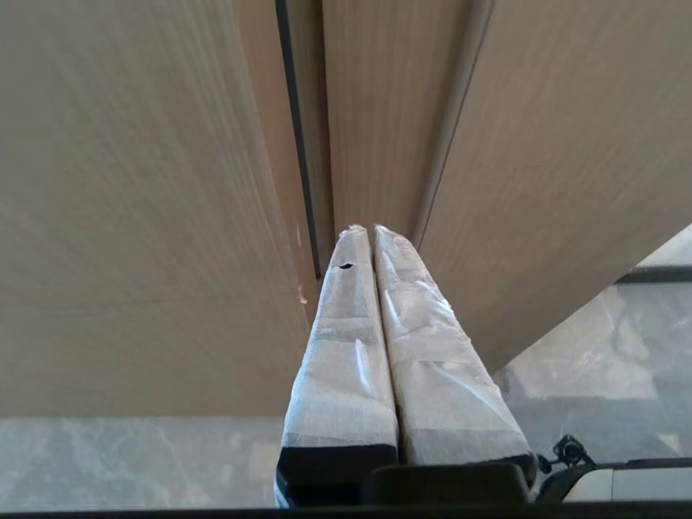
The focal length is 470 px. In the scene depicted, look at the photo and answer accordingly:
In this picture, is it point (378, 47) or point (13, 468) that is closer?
point (378, 47)

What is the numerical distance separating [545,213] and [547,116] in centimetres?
9.2

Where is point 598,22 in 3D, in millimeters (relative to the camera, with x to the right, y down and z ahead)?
(92, -87, 177)

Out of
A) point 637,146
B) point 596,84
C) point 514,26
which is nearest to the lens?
point 514,26

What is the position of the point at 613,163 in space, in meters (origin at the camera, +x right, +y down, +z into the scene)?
(0.141, -0.051, 0.254)

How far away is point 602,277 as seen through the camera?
1.305 ft

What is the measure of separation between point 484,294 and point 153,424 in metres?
0.53

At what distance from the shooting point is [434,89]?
206 millimetres

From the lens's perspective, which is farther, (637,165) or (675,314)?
(675,314)

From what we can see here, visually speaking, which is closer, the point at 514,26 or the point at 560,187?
the point at 514,26

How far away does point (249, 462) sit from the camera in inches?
25.98

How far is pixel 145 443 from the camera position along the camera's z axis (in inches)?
26.42

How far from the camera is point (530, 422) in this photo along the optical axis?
2.264ft

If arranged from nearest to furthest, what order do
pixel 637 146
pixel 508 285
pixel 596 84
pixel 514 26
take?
pixel 514 26, pixel 596 84, pixel 637 146, pixel 508 285

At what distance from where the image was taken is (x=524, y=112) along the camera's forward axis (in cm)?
21.7

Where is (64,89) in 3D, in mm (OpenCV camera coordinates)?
(-80, -48, 132)

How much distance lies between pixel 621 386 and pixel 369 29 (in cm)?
72.5

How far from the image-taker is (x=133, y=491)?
0.64m

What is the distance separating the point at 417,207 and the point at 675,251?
64.9cm

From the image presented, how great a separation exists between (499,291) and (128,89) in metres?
0.35

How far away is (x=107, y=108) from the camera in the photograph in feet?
0.46

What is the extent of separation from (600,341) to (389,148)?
0.66 metres

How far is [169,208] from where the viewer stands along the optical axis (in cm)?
19.5
